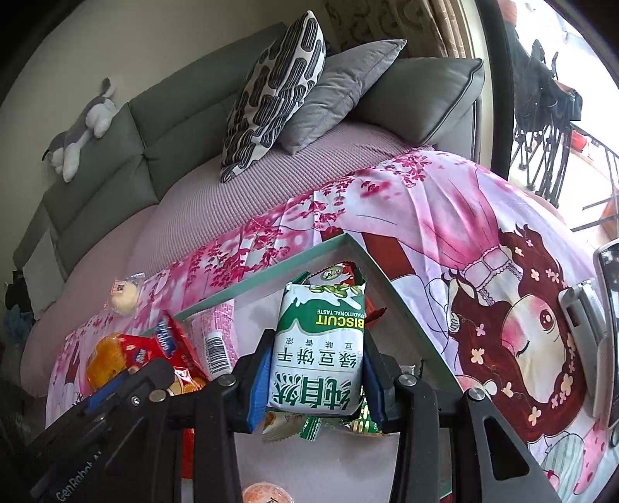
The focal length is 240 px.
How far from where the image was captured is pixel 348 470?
12.2 cm

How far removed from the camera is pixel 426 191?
281mm

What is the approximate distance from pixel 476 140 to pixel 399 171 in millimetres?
346

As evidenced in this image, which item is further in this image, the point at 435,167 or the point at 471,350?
the point at 435,167

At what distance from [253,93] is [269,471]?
574 millimetres

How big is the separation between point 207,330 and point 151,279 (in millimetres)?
270

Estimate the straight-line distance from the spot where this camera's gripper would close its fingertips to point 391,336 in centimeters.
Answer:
7.9

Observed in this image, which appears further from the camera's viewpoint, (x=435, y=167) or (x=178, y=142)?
(x=178, y=142)

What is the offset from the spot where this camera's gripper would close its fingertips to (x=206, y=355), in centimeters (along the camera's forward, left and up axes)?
(4.8, 9.1, -3.2)

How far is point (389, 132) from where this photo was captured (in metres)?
0.44

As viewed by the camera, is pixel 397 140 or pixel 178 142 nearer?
pixel 397 140

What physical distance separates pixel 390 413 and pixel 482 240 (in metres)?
0.23

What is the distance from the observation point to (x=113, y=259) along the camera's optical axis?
0.55 meters

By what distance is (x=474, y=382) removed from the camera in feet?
0.43

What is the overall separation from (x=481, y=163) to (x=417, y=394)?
3.265 feet

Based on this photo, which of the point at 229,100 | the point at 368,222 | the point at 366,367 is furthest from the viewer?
the point at 229,100

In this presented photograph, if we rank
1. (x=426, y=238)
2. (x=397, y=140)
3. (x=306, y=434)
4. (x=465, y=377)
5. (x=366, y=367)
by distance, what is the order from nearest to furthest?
(x=366, y=367) → (x=306, y=434) → (x=465, y=377) → (x=426, y=238) → (x=397, y=140)

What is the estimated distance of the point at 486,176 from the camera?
26.7 cm

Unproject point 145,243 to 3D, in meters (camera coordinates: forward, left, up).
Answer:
(0.463, 0.403, 0.069)

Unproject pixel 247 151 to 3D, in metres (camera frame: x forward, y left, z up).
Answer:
(0.447, 0.143, 0.260)

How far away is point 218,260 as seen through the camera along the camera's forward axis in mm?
324

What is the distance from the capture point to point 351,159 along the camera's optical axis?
40.2 cm

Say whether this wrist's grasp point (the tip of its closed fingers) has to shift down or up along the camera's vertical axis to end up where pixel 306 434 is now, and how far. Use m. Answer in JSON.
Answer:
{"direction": "down", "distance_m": 0.057}

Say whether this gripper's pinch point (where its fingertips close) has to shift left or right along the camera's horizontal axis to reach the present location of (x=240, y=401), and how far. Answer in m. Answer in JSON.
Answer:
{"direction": "left", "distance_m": 0.027}

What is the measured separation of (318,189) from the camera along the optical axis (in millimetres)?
359

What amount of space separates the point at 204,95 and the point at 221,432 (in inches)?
41.36

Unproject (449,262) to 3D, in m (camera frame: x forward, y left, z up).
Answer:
(0.207, -0.134, 0.010)
